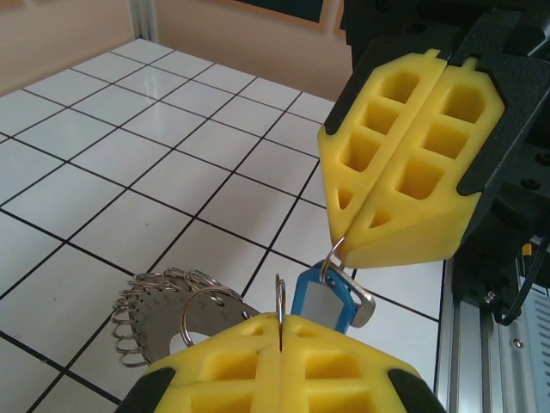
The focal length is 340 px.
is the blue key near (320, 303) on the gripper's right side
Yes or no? Yes
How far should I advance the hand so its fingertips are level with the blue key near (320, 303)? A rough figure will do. Around 0.02 m
